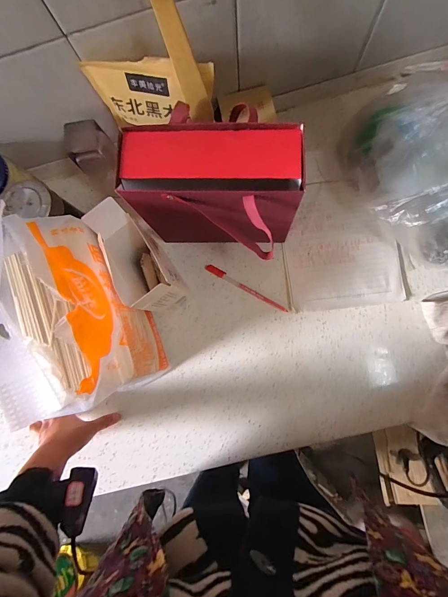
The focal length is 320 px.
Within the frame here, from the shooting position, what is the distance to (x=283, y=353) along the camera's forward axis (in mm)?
545

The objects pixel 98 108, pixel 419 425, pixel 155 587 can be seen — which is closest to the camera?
pixel 155 587

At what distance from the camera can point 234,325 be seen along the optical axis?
1.826 ft

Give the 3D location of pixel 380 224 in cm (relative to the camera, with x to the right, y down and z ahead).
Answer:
(26.8, -12.7, 54.3)

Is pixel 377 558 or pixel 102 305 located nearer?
pixel 377 558

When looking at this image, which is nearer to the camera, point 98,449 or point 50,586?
point 50,586

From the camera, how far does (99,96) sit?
43.8 centimetres

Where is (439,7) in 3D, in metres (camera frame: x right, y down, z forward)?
(0.312, -0.421, 0.460)

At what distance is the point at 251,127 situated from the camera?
14.51 inches

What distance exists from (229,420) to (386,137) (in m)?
0.498

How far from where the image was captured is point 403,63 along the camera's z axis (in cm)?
55.0

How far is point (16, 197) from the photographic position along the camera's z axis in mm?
447

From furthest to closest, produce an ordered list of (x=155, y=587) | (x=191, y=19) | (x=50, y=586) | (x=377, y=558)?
(x=191, y=19) > (x=50, y=586) > (x=377, y=558) > (x=155, y=587)

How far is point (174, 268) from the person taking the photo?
1.868 feet

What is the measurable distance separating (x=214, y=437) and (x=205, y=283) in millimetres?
263

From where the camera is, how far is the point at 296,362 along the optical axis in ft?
1.778

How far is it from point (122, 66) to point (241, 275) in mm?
335

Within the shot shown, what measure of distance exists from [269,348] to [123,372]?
9.75 inches

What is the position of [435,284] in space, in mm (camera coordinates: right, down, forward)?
(355, -23, 534)

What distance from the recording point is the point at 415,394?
51.9 centimetres

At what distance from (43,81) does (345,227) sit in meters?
0.490

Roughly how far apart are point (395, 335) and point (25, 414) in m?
0.536
